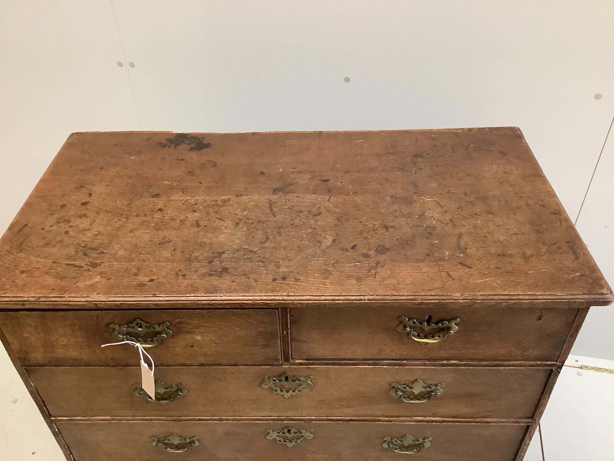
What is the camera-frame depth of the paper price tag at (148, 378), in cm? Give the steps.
Edge pixels: (140, 360), (154, 400)
Real size across the view ≈ 9.1 cm
Size in pixels = √((154 - 140)² + (400 - 360)²) = 42 px
Focal length ≈ 480 px
Depth = focal length · real size / size in pixels = 480 · 9.1 / 42 = 104.0 cm
